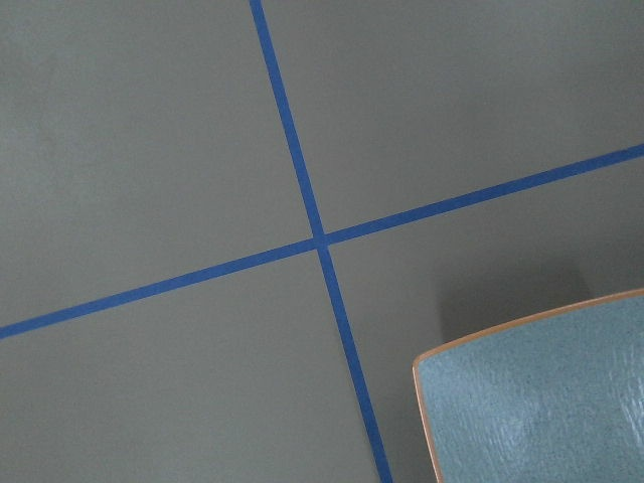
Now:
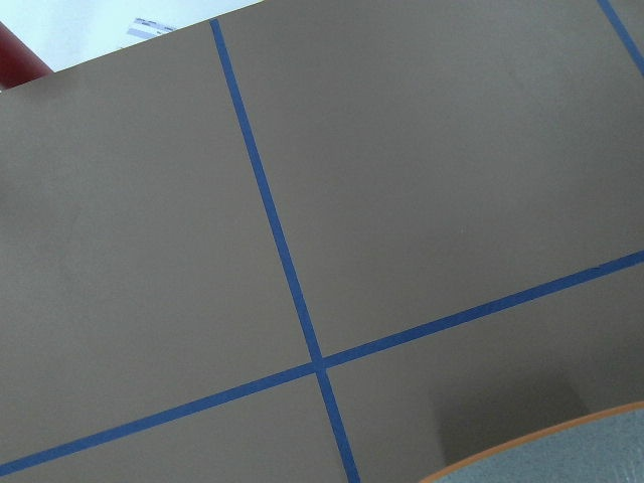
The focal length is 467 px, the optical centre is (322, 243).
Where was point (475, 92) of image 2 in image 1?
out of view
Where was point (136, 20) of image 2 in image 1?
out of view
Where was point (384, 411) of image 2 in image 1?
[386, 288]
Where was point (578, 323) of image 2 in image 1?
[597, 208]
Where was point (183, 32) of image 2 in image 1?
out of view
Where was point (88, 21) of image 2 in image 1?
out of view
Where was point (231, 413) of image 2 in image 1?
[231, 285]
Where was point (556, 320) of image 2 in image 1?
[575, 204]
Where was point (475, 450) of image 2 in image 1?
[474, 329]
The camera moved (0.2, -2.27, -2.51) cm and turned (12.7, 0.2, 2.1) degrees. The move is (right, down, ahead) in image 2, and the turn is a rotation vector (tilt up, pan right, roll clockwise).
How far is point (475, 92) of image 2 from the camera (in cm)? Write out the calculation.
Same point in image 1: out of view, so can't triangulate
Depth: about 48.0 cm
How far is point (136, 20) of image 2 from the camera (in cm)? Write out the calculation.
Same point in image 1: out of view, so can't triangulate
Depth: about 67.2 cm
